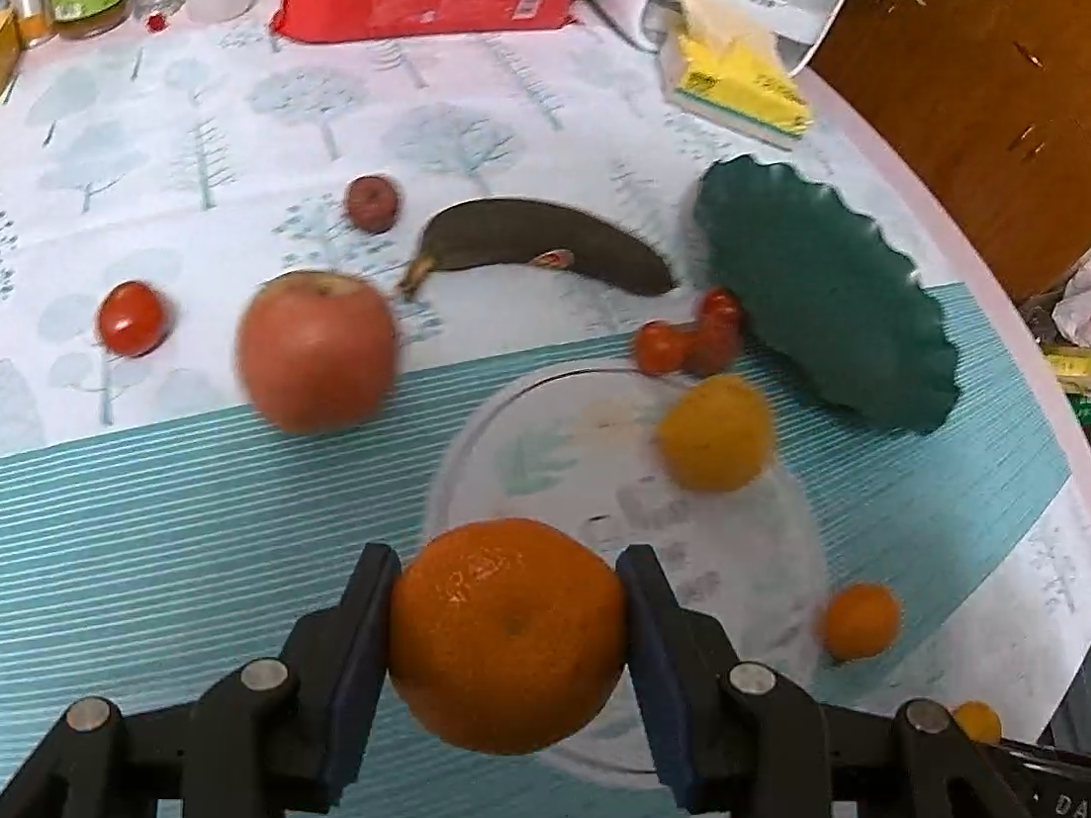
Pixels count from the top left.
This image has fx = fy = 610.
**Question:** If the photo were flipped upside down, which of the small brown round fruit at 373,201 or the apple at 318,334 would end up nearer the bottom edge?
**Answer:** The small brown round fruit

**Question:** If a robot used the apple's position as its estimate of where the banana is, which way would that estimate be off in the image, left or right?
**Answer:** Left

**Question:** If your eyes travel down the frame, which of the apple or the small brown round fruit at 373,201 is the final one they meet?
**Answer:** The apple

**Question:** To bring the banana toward the apple, should the gripper drag it leftward in the image?
**Answer:** Yes

**Question:** Would lifting the dark green plate at 824,290 straight up in the picture leave it on the left side of the image?
**Answer:** No

